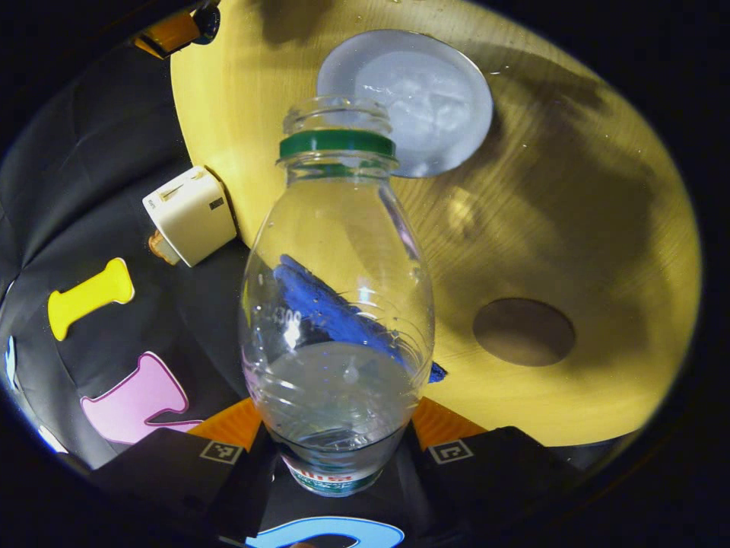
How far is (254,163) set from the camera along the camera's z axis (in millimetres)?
252

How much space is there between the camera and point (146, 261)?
35.2cm

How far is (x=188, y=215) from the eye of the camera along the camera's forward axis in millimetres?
328

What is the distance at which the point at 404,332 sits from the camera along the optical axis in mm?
77

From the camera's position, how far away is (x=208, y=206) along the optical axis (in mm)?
358

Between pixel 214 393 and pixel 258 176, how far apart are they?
0.385 m

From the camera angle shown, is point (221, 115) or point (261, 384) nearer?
point (261, 384)

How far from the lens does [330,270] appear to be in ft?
0.230

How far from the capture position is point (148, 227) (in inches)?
14.06

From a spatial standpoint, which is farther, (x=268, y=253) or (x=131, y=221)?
(x=131, y=221)

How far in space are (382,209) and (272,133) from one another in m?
0.203

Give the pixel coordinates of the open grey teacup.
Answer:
(410, 96)

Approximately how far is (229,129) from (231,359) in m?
0.400

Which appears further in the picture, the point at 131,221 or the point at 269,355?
the point at 131,221

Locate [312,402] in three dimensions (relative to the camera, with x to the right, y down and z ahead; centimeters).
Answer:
(-1.6, 5.0, 7.2)

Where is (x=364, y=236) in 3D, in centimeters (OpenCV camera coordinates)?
(0.0, -1.3, 7.2)

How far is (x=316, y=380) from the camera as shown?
0.071 metres

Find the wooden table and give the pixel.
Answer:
(589, 227)

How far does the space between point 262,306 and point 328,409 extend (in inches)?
1.83

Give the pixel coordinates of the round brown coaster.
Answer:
(522,332)
